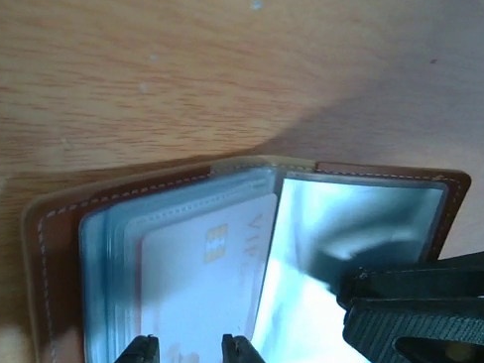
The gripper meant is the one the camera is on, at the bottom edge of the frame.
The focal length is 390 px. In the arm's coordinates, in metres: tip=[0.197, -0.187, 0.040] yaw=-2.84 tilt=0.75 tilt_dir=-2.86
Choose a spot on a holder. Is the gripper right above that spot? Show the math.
Holder: pixel (54, 302)
Spot straight below the gripper: (142, 316)
Error right in the picture ≈ -0.021 m
Error up in the picture ≈ 0.012 m
Picture right, in the arm's axes = (cos(yaw), sin(yaw)) = (cos(-2.84), sin(-2.84)) = (-0.955, -0.297)
Picture up, in the arm's axes = (-sin(yaw), cos(yaw)) = (0.297, -0.955)
Move = error right · picture right + error up · picture up = -0.021 · (-0.955, -0.297) + 0.012 · (0.297, -0.955) = (0.024, -0.005) m
Goal = tip + move = (0.197, -0.187) + (0.024, -0.005) = (0.221, -0.192) m
Length of the move = √(0.024² + (-0.005)²) = 0.025 m
Lined up (within 0.02 m)? 0.025 ≥ 0.02, so no
